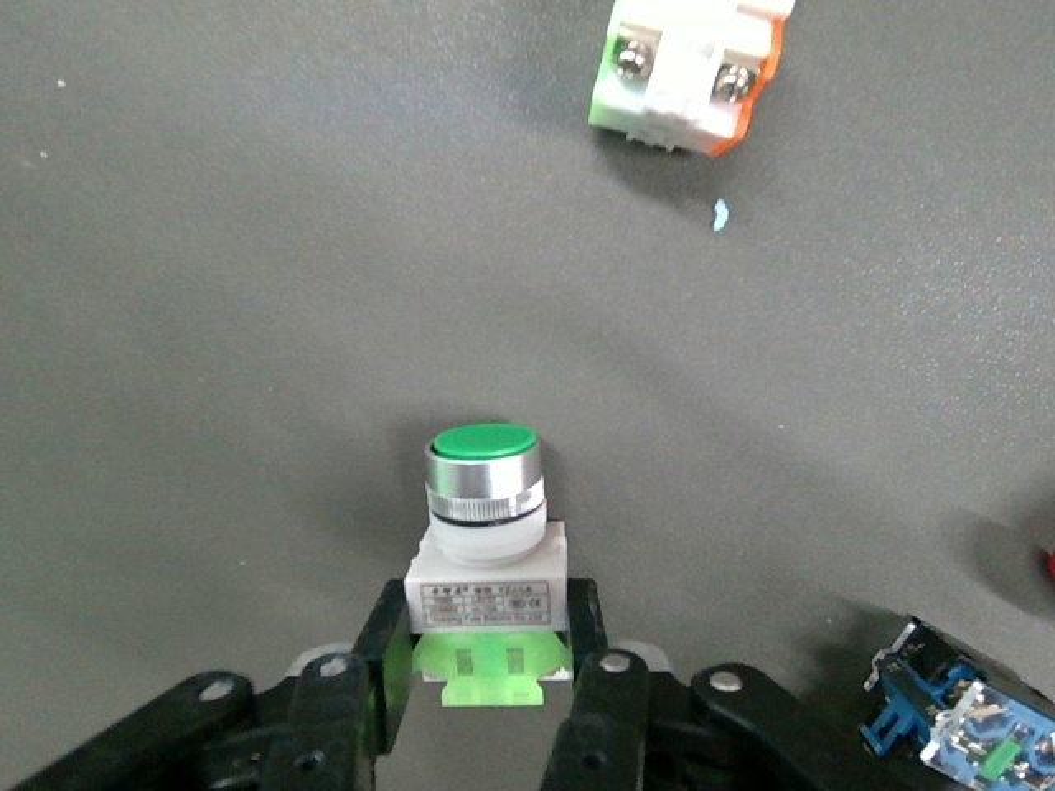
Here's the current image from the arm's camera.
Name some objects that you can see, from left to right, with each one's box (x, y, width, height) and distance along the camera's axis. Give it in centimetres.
- white orange electrical component: [590, 0, 205, 157]; 11.2 cm
- blue black relay: [860, 618, 195, 173]; 14.5 cm

